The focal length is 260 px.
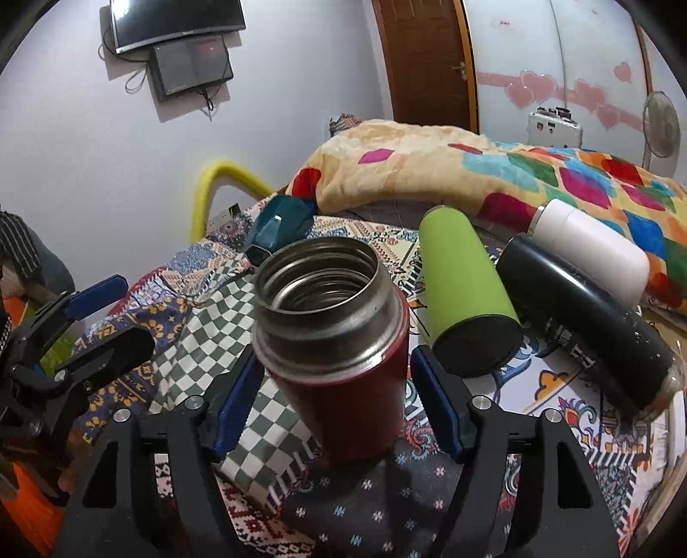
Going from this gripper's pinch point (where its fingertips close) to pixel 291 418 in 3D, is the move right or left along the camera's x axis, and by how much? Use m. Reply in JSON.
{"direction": "left", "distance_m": 0.032}

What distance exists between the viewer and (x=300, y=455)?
0.488 feet

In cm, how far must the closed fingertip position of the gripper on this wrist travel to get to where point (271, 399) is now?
9.3

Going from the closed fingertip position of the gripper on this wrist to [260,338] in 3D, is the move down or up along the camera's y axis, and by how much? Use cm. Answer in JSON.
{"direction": "up", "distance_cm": 1.8}

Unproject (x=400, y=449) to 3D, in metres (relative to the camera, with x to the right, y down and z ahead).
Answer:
(0.041, 0.104, 0.142)

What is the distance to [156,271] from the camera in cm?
49.0

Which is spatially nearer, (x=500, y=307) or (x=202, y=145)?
(x=500, y=307)

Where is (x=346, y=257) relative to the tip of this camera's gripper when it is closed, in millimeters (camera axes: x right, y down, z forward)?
(3, -47, -31)

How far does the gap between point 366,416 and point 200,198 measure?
4.255ft

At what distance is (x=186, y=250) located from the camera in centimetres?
56.5

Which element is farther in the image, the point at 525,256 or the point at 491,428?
the point at 525,256

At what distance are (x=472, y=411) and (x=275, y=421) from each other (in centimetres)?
14.8

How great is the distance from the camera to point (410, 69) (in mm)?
1895

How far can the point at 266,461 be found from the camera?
0.147 meters

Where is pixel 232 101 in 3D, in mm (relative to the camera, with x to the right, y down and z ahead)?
(-541, -966, 1083)

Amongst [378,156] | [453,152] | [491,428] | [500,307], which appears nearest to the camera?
[491,428]

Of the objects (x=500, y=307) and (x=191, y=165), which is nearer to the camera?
(x=500, y=307)

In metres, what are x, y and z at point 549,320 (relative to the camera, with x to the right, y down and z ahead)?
(0.167, 0.028, 0.156)

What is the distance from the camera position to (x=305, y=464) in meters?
0.143

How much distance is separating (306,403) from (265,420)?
112mm

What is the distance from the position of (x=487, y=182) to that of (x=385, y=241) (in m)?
0.287

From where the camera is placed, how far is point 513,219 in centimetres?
41.0

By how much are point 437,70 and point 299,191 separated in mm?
2296

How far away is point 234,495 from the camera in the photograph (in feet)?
0.445

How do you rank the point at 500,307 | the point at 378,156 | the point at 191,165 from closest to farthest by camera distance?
the point at 500,307, the point at 378,156, the point at 191,165

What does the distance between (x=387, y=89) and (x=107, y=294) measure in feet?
9.733

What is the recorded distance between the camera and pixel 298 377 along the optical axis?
0.258 feet
